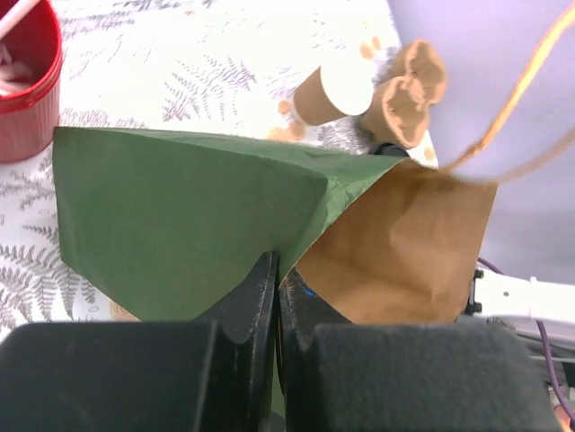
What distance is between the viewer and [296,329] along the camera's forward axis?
72mm

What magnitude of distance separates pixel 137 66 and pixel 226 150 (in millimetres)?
331

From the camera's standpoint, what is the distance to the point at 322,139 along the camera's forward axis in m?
0.559

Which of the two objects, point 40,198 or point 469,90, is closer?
point 40,198

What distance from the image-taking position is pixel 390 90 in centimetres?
55.2

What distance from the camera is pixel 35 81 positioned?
32.6 cm

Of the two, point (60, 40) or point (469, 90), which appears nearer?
point (60, 40)

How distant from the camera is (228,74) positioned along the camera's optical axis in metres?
0.478

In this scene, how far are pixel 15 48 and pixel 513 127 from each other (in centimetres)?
73.3

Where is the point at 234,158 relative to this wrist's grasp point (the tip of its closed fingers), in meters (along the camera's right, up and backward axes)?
(-0.018, 0.044, -0.001)

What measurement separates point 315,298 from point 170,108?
395 mm

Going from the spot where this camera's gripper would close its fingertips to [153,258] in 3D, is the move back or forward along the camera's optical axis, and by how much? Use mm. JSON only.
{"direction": "forward", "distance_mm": 51}

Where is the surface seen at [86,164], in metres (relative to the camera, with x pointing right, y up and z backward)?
(-0.137, 0.039, -0.247)

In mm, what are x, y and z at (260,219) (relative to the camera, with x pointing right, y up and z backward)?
(-8, 0, -141)

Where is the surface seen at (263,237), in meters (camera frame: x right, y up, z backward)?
(-0.007, -0.007, -0.141)

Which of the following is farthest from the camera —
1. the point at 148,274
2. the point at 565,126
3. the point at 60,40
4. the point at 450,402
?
the point at 565,126

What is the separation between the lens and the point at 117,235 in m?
0.228

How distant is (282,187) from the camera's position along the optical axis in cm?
13.3

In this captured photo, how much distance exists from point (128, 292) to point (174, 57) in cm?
32.8

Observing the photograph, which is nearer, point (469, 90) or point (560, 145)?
point (560, 145)

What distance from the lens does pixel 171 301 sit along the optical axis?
19.4 centimetres

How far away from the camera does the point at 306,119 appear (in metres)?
0.521

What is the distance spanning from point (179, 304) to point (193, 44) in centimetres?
38.4

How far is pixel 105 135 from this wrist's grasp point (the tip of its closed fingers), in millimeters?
153

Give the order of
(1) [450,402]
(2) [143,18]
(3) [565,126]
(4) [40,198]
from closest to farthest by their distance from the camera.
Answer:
(1) [450,402], (4) [40,198], (2) [143,18], (3) [565,126]

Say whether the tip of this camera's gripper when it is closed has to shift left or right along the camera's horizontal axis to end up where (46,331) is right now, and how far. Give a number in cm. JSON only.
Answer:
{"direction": "left", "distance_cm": 2.1}

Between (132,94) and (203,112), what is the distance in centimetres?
8.6
